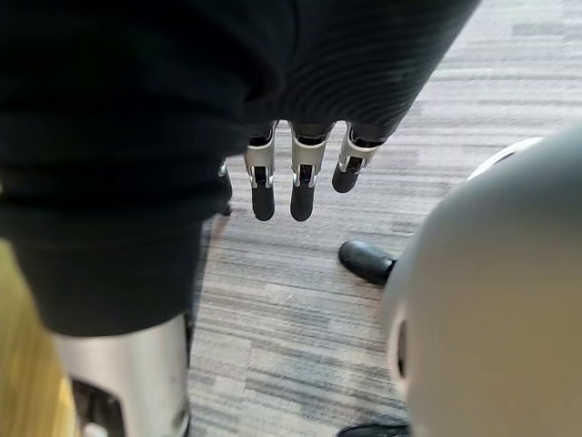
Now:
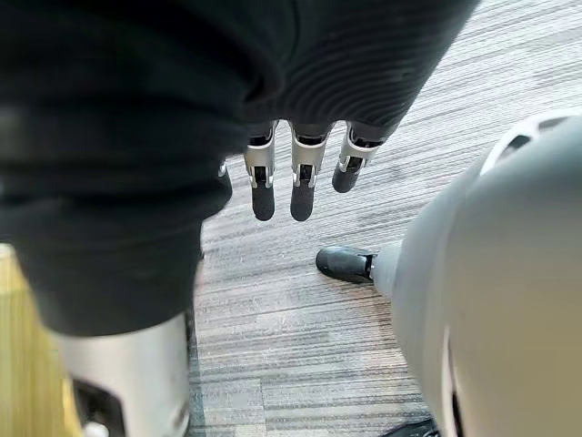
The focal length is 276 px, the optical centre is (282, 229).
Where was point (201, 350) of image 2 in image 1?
[203, 299]
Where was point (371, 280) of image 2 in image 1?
[385, 283]
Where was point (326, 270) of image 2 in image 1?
[347, 262]
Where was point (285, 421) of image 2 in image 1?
[264, 385]
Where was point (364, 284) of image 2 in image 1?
[379, 286]
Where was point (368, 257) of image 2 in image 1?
[392, 262]
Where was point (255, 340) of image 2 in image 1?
[258, 306]
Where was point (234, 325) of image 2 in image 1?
[241, 285]
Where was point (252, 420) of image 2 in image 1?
[234, 374]
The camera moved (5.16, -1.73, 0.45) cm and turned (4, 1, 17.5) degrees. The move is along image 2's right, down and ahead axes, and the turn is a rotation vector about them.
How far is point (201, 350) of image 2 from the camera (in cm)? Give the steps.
Same point in image 1: (203, 299)
Lens distortion: small
With the camera's turn undone = (203, 299) rotated by (-4, -1, -17.5) degrees = (224, 342)
Disparity in x = 224 − 201 = 23 px
Pixels from centre = 224 − 282 = -58 px
Depth = (focal length × move right − pixels from centre × move ahead) / disparity = (276 × 5.16 − (-58) × 0.45) / 23 = (1424.16 − (-26.1)) / 23 = 1450.26 / 23 = 63.1 cm
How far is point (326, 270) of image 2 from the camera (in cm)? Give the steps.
Same point in image 1: (347, 262)
Lens distortion: small
With the camera's turn undone = (347, 262) rotated by (-4, -1, -17.5) degrees = (352, 261)
Disparity in x = 352 − 326 = 26 px
Pixels from centre = 352 − 282 = 70 px
Depth = (focal length × move right − pixels from centre × move ahead) / disparity = (276 × 5.16 − 70 × 0.45) / 26 = (1424.16 − 31.5) / 26 = 1392.66 / 26 = 53.6 cm
